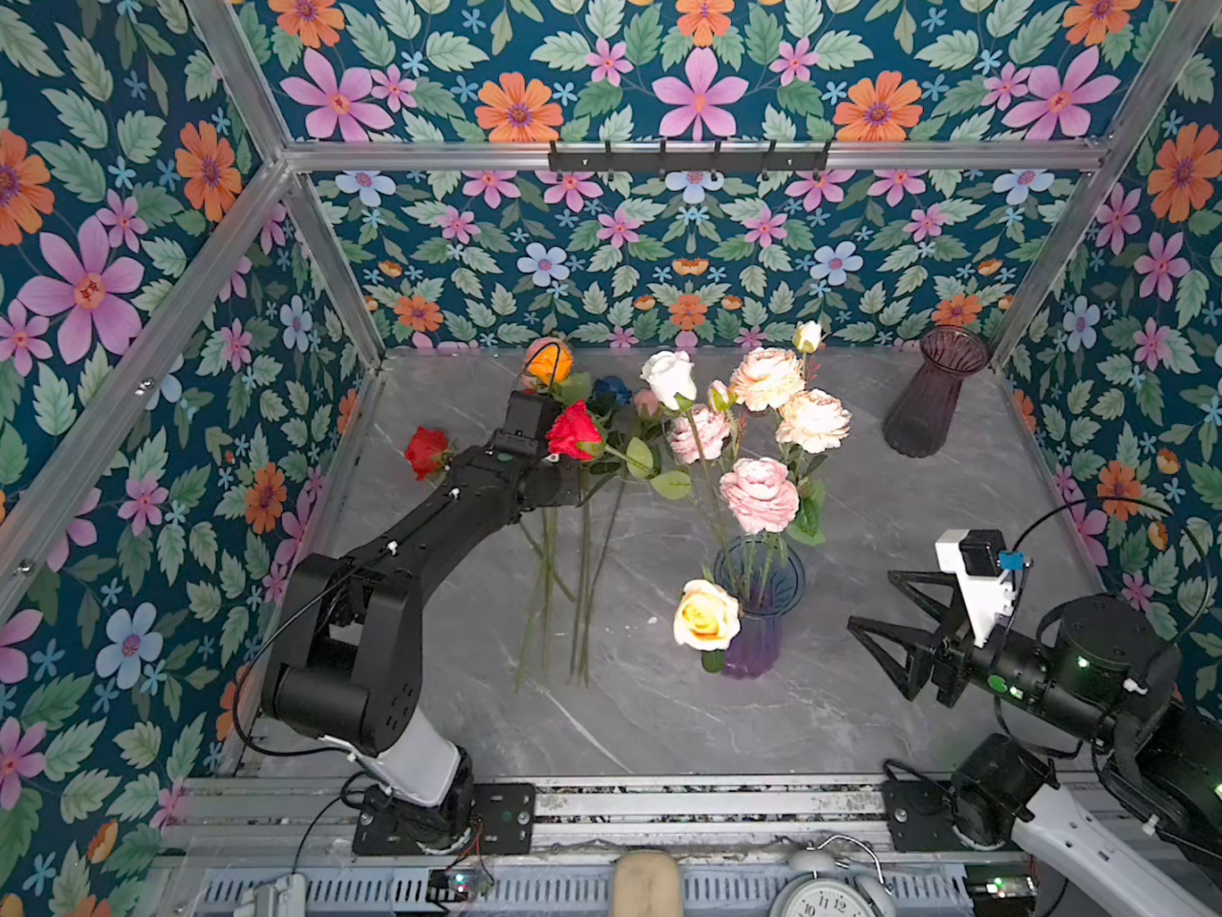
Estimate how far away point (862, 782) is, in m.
0.78
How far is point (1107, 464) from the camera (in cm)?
98.3
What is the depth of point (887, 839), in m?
0.74
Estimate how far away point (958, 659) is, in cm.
53.2
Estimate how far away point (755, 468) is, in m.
0.66
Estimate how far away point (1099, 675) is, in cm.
45.8
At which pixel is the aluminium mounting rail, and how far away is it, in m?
(803, 814), 0.767 m
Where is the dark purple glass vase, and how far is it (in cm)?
(918, 423), 107.8 cm
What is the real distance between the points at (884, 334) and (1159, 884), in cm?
87.0
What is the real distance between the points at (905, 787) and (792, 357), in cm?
53.0
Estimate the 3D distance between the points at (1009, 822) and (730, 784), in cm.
29.4
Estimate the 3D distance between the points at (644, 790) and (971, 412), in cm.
81.3
